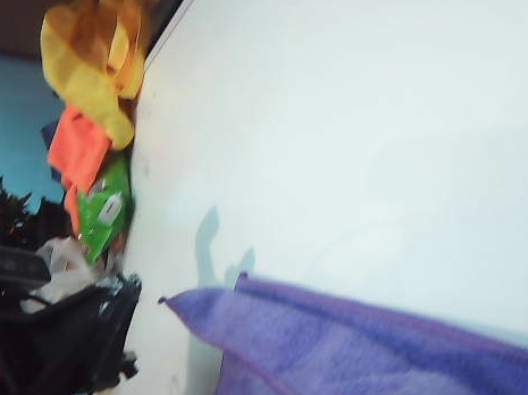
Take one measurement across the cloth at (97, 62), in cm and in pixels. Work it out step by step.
Physical size: about 14.2 cm
Endpoints: (41, 54), (143, 70)
Size in the image = sqrt((143 - 41)^2 + (70 - 54)^2) = 103 px
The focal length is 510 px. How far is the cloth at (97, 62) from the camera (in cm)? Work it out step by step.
Depth = focal length * physical size / size in the image = 510 * 14.2 / 103 = 70.3 cm
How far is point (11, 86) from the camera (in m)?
3.23
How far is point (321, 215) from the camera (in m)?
0.28
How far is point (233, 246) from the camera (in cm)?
40.0
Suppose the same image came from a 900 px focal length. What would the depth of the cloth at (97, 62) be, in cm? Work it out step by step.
Depth = focal length * physical size / size in the image = 900 * 14.2 / 103 = 124.1 cm
